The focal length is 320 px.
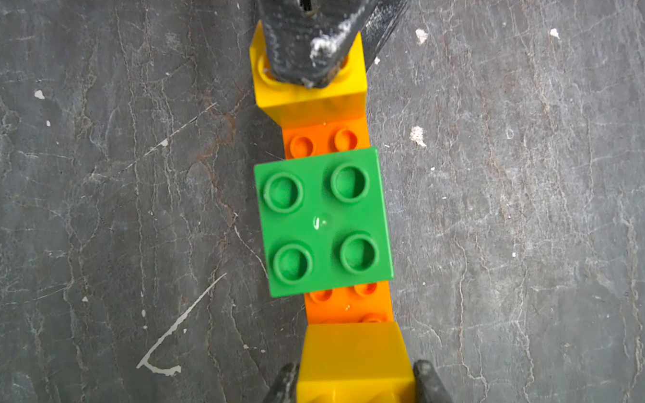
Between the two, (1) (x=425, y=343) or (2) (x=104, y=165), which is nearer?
(1) (x=425, y=343)

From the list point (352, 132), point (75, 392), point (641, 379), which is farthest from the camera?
point (75, 392)

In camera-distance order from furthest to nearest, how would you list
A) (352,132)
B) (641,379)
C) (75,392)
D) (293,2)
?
(75,392) → (641,379) → (352,132) → (293,2)

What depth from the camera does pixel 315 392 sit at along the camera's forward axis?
0.266 feet

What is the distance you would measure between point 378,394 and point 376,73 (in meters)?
0.148

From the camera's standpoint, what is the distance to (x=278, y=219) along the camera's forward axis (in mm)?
95

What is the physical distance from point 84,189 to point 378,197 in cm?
18.2

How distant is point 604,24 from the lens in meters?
0.158

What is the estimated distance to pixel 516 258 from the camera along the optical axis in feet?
0.530

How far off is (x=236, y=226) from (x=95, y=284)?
8.5cm

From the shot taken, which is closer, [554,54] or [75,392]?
[554,54]

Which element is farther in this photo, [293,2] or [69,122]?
[69,122]

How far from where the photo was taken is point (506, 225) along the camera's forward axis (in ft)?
0.534

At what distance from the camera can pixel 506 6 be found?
166 millimetres

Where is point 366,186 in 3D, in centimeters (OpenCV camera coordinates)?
(1.2, -0.4, 8.8)

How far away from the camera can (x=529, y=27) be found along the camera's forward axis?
0.164 m

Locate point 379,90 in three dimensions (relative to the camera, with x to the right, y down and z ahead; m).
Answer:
(0.032, -0.057, 0.174)

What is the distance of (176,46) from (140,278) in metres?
0.123

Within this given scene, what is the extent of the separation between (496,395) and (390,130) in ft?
0.472

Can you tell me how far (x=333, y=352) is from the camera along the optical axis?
93 millimetres

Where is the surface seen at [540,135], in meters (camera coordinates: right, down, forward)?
(0.117, -0.033, 0.162)

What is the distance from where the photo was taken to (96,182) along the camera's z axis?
0.640ft

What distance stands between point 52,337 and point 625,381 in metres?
0.311
